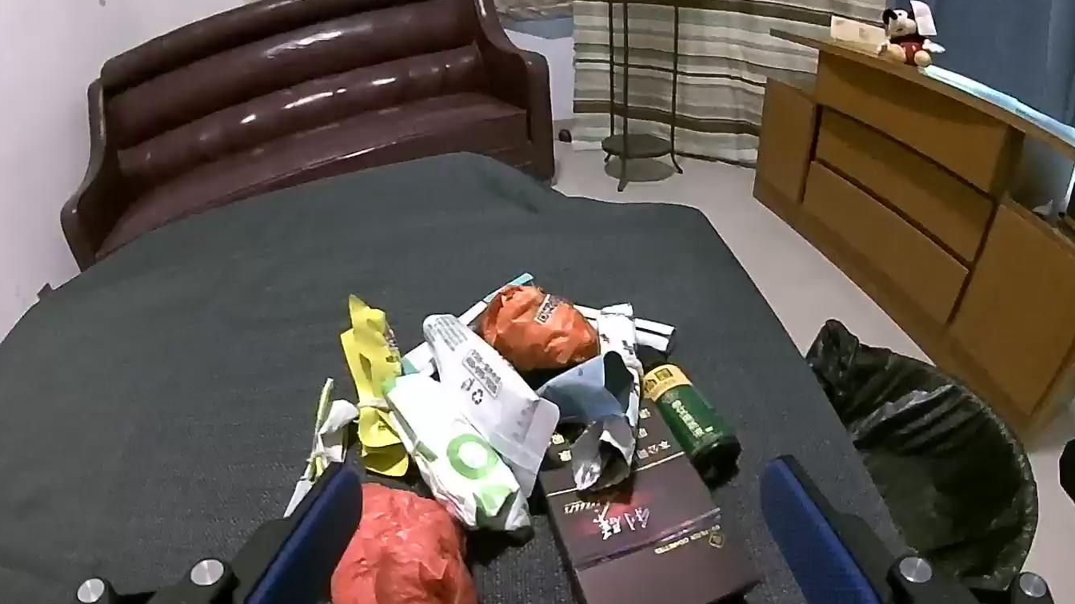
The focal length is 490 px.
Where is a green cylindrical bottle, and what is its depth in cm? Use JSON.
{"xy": [693, 421], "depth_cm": 17.4}
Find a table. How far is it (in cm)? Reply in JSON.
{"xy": [153, 353], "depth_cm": 25.6}
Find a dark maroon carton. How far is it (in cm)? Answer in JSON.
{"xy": [649, 561], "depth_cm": 13.5}
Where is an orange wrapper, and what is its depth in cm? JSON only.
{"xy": [541, 329], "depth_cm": 20.8}
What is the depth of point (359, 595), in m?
0.117
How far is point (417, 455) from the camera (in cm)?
17.2
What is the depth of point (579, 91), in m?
2.055
